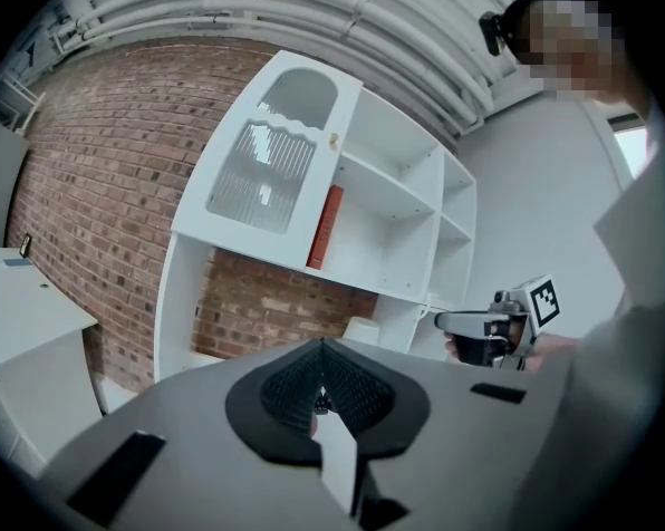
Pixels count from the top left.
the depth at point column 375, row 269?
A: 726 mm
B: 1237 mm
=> A: 726 mm
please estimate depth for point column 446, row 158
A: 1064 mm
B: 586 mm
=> B: 586 mm
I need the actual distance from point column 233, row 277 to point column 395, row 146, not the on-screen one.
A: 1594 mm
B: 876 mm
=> B: 876 mm
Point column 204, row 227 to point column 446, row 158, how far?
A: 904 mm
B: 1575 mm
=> A: 904 mm
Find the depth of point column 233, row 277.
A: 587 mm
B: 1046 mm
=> A: 587 mm
